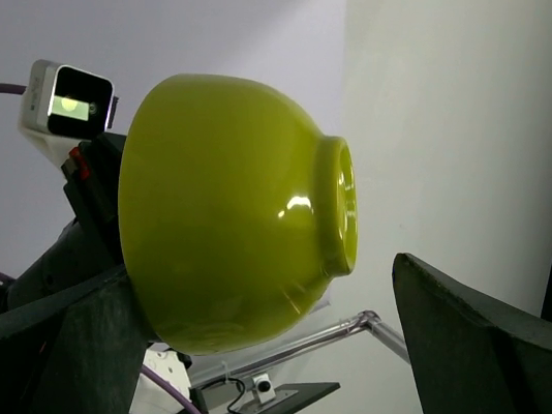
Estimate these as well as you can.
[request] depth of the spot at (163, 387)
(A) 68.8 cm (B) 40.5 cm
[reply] (B)
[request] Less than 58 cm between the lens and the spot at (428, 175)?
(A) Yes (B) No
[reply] (B)
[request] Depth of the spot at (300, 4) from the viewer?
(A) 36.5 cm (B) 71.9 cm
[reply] (B)
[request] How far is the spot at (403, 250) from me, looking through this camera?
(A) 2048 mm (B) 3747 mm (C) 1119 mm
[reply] (C)
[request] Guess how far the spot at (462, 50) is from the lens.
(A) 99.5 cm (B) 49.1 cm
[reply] (A)
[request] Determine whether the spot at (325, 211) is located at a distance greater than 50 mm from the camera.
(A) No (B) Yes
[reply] (B)
